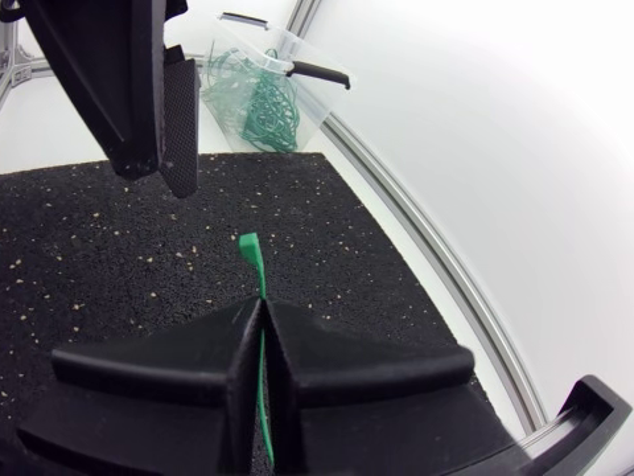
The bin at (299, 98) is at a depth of 43.5 cm.
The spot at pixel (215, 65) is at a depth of 45.0 cm.
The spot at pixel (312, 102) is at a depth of 45.3 cm.
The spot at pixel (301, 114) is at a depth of 46.8 cm.
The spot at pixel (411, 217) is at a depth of 53.6 cm.
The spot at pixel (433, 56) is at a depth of 46.5 cm.
